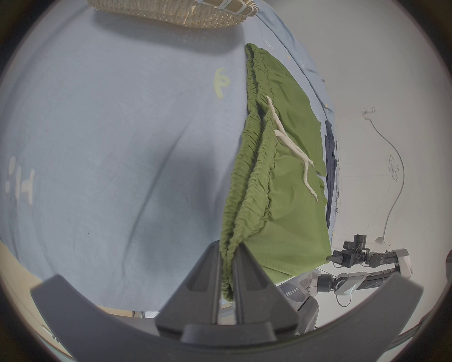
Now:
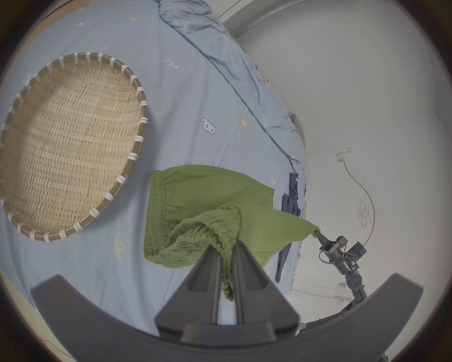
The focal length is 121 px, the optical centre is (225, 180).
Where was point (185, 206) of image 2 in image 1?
[281, 73]
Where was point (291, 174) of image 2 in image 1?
[326, 121]
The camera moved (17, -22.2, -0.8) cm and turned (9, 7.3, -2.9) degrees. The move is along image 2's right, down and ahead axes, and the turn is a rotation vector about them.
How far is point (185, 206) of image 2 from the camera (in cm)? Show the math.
Match in image 1: (281, 73)
Lens distortion: too large to triangulate
Estimated depth ≈ 22.7 cm
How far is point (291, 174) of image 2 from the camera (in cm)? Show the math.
Match in image 1: (326, 121)
Lens distortion: too large to triangulate
Estimated depth ≈ 79.6 cm
